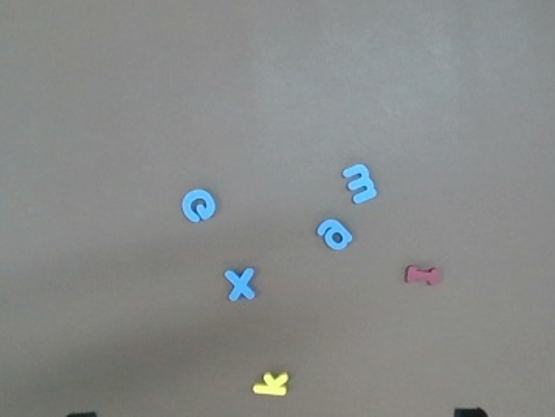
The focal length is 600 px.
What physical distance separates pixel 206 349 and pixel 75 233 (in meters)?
0.17

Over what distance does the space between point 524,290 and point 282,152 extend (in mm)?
285

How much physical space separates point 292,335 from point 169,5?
1.141 feet

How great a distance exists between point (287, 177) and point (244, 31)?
0.485 feet

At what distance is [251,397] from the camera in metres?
0.62

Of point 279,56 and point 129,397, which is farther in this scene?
point 129,397

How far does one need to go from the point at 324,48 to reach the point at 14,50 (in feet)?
0.98

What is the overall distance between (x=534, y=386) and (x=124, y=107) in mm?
505

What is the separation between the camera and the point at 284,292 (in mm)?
608

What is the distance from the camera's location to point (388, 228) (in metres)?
0.60

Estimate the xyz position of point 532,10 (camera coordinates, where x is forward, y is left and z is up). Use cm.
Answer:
(57.3, -25.2, 19.6)

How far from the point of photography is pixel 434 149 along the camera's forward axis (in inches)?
23.21

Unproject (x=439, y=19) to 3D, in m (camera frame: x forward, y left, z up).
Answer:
(0.577, -0.159, 0.186)

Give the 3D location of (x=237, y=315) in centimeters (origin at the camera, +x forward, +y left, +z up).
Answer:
(61.2, 3.9, -10.8)

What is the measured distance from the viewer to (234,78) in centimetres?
58.9

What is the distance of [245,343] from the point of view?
2.017 feet

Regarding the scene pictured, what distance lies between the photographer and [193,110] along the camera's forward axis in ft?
1.95

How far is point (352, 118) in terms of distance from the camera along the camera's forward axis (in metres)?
0.59

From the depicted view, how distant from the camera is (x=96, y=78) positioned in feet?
1.95
